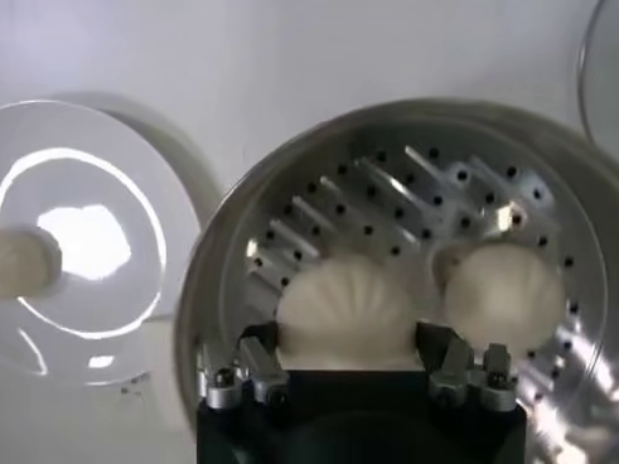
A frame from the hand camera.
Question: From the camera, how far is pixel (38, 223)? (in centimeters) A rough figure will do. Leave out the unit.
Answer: 48

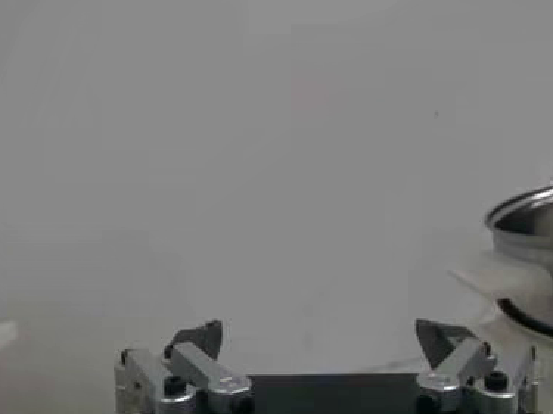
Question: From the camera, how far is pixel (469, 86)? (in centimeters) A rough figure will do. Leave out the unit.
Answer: 63

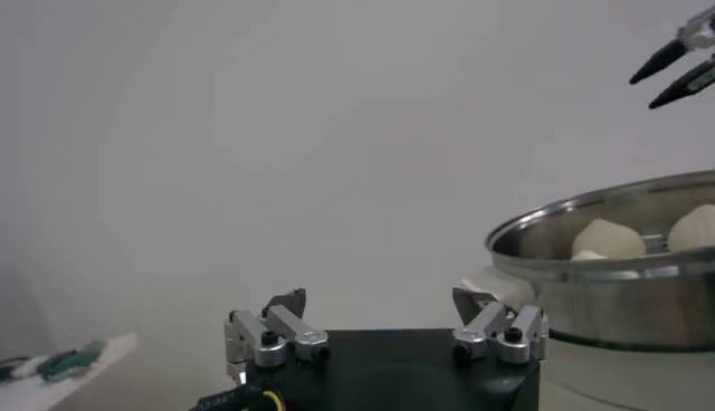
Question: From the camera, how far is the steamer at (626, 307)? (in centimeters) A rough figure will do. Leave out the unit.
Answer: 27

